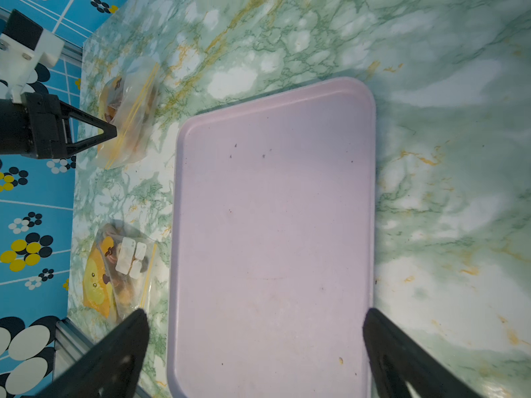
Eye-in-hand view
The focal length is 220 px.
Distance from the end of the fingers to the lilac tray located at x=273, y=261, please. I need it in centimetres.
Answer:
approx 15.0 centimetres
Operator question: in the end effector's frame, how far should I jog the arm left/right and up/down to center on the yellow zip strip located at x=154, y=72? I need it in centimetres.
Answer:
Go 17.3 centimetres to the left and 9.4 centimetres up.
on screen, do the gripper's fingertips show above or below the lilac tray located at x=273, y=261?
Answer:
The gripper's fingertips appear below the lilac tray located at x=273, y=261 in the image.
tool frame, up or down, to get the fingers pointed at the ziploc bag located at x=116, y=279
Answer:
In gripper coordinates, pointing straight at the ziploc bag located at x=116, y=279 requires the gripper to move down.
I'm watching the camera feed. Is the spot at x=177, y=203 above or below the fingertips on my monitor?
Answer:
The spot at x=177, y=203 appears above the fingertips in the photo.
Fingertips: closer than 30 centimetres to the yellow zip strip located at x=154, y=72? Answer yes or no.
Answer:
no
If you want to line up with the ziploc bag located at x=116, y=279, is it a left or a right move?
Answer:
Going by the photo, left.
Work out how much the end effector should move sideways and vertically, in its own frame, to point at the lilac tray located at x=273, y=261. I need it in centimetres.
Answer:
To center the lilac tray located at x=273, y=261 on the tool axis, the gripper moves 2.5 centimetres to the right and 8.1 centimetres down.
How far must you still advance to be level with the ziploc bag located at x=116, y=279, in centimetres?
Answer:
It's 22.0 centimetres.
